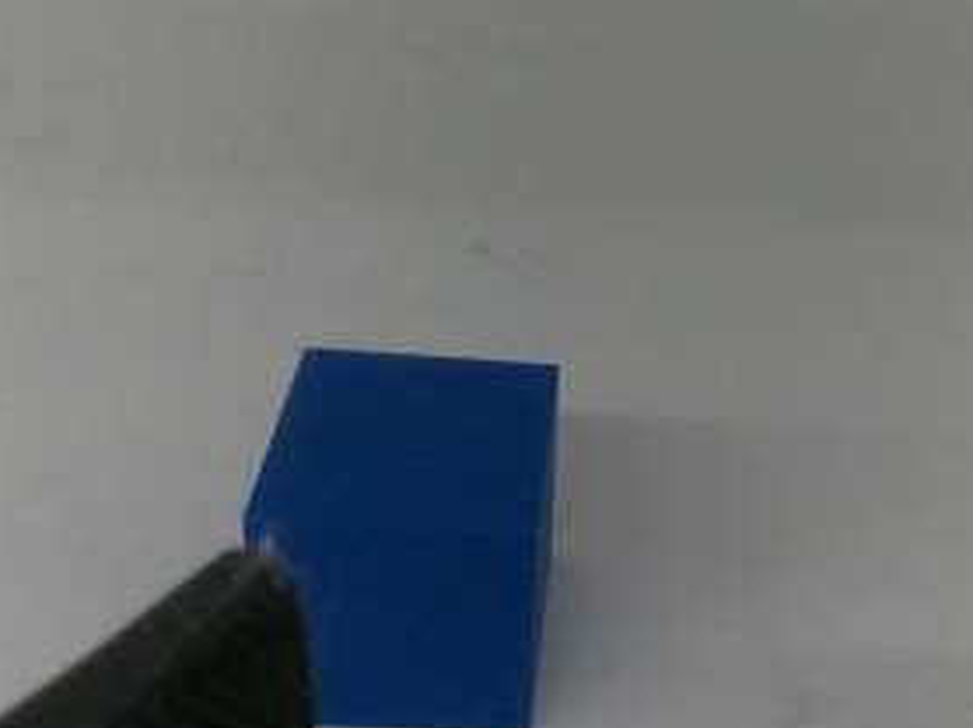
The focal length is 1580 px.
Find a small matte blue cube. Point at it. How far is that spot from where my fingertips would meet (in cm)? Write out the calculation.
Where the fingertips would meet: at (788, 669), depth ≈ 11.9 cm
Small matte blue cube: at (400, 509), depth ≈ 27.2 cm
Forward = object depth - fingertip depth = 27.2 - 11.9 = 15.3 cm
Right of the fingertips ≈ -5.7 cm
Down from the fingertips ≈ 1.4 cm
Straight-line distance = √(forward² + right² + down²) = √(15.3² + (-5.7)² + 1.4²) = 16.4 cm
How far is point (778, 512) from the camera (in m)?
0.360
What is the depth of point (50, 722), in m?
0.088
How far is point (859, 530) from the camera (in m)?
0.357
